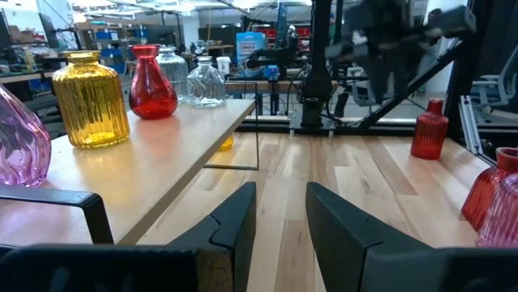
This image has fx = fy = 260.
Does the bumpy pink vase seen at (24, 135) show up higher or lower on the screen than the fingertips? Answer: Higher.
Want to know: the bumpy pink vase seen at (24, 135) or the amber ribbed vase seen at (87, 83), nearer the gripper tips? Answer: The bumpy pink vase.
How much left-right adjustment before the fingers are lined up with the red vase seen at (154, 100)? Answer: Left: 16.1 centimeters.
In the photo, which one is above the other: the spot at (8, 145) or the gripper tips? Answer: The spot at (8, 145).
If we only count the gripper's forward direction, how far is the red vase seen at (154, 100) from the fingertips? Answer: 27.1 centimeters.
